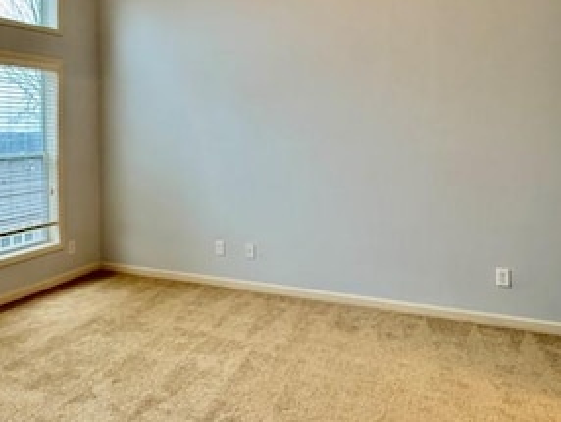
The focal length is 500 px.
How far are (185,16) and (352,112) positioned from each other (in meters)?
1.79

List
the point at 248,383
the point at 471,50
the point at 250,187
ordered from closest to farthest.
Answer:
the point at 248,383 → the point at 471,50 → the point at 250,187

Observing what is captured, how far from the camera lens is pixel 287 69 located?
407 cm

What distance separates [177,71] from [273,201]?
1.50m

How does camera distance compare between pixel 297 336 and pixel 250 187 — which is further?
pixel 250 187

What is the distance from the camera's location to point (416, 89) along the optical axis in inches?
147

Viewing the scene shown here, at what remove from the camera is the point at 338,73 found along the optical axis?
12.9 feet

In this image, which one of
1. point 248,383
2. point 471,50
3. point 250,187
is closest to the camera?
point 248,383

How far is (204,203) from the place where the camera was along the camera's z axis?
4.55 meters

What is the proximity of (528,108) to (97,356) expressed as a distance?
10.8ft

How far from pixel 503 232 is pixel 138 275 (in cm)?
317

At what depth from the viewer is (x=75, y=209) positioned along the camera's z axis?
4.66m

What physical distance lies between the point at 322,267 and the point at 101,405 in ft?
6.76

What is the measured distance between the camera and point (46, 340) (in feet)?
11.2

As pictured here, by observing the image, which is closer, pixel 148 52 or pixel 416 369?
pixel 416 369

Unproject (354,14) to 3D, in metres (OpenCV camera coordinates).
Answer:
(0.57, -1.57, 3.79)

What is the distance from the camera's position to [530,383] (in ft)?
10.0

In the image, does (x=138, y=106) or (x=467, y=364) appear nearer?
(x=467, y=364)

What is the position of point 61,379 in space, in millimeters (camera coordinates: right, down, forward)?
(-1256, 919, 2933)

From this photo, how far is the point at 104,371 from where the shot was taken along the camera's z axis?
3044 mm

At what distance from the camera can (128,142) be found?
4.74m

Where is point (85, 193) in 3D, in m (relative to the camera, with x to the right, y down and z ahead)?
(-1.92, -0.20, 4.75)

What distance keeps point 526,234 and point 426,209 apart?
2.15ft
